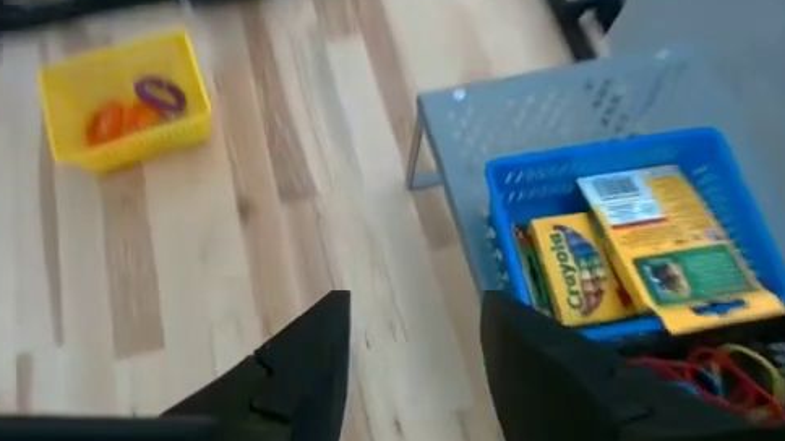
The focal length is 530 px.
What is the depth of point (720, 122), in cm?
40.5
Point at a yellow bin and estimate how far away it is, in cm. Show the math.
Position in the image: (91, 80)
Edges: (107, 48), (140, 160)
Apparent size = √((140 - 107)² + (160 - 48)²) = 117 px
Real size ≈ 12.1 cm
Depth = focal length × real size / apparent size = 530 × 12.1 / 117 = 54.8 cm
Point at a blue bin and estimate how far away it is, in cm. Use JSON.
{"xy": [531, 179], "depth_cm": 34.0}
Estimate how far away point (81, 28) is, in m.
0.61
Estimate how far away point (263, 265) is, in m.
0.51
